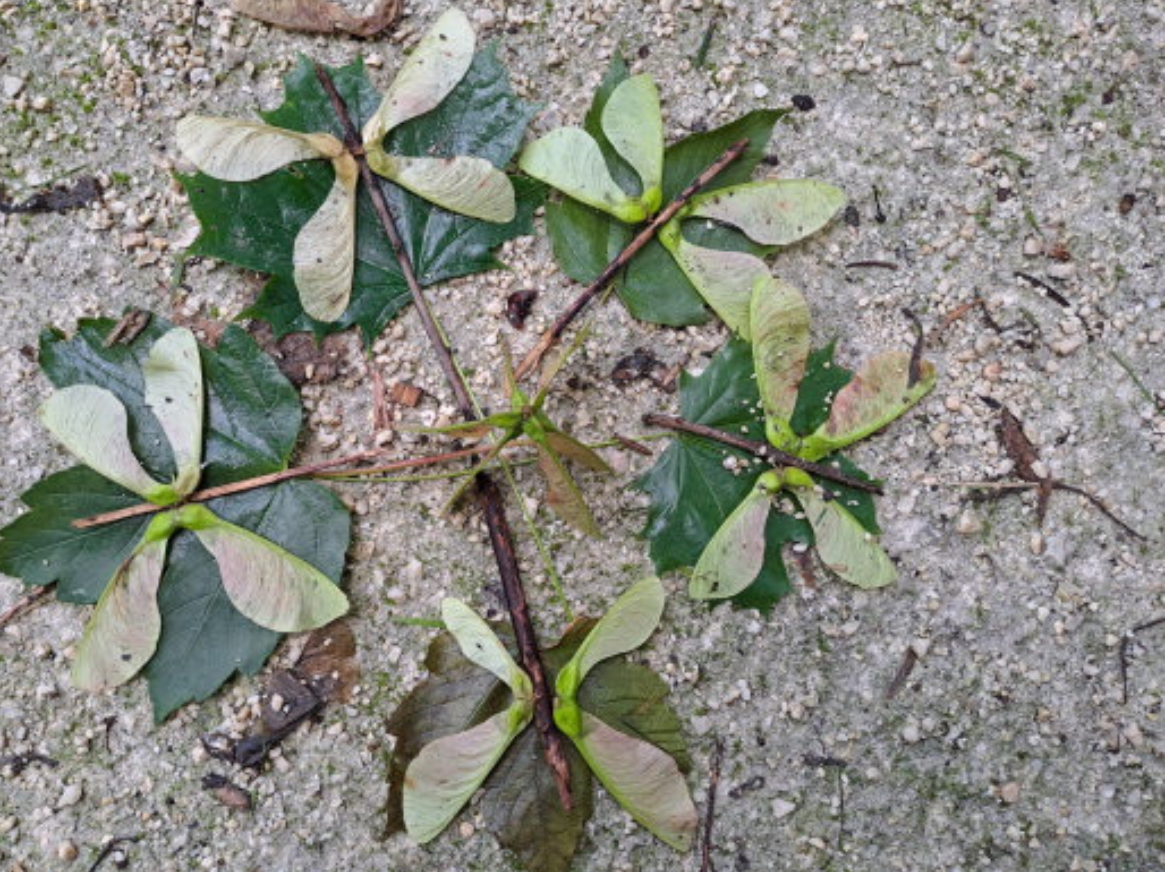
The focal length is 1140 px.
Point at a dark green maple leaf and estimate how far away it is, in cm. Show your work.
Location: (191, 569)
Edge pixels: (159, 320), (191, 696)
Apparent size = √((191 − 159)² + (696 − 320)²) = 377 px
True size ≈ 7.3 cm
Depth = focal length × true size ÷ apparent size = 1140 × 7.3 ÷ 377 = 22.1 cm
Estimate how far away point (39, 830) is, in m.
0.223
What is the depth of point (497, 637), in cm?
21.7
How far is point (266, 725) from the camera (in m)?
0.222
